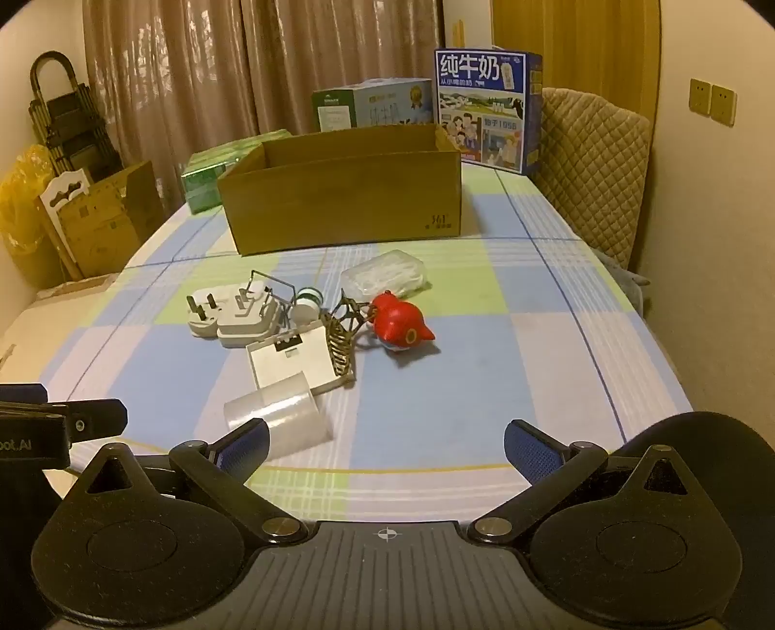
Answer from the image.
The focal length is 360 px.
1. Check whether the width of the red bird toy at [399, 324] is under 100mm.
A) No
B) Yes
B
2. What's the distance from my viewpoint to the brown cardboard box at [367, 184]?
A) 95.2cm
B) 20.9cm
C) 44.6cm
C
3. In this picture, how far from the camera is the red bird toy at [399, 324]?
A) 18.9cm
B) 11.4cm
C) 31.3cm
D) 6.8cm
C
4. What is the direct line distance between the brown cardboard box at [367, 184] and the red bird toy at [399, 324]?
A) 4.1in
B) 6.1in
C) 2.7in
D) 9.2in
D
